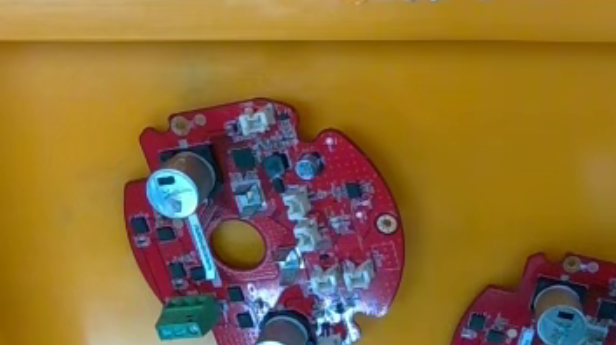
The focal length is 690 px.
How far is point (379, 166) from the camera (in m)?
0.22
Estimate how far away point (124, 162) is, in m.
0.22
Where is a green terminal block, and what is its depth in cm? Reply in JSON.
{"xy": [178, 319], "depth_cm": 22.3}
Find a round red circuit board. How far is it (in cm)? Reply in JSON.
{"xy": [341, 241], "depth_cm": 21.8}
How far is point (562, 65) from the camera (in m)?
0.21
